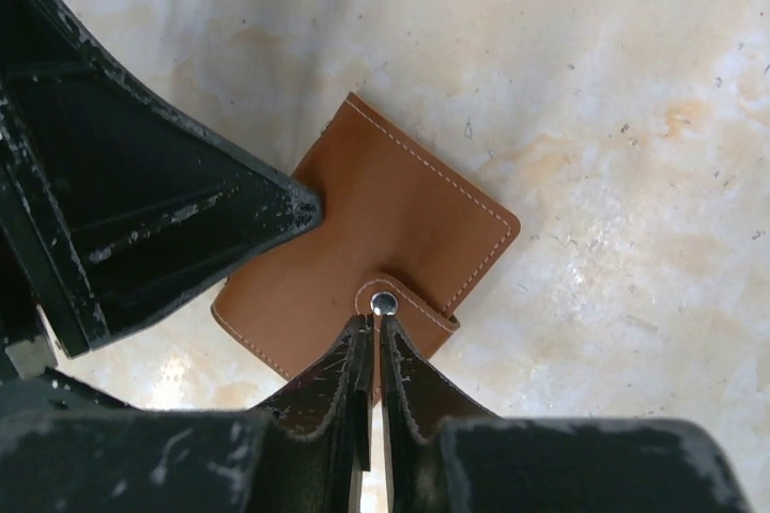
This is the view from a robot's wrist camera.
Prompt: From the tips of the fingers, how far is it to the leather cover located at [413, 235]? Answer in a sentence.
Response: The gap between the jaw tips and the leather cover is about 1.7 in.

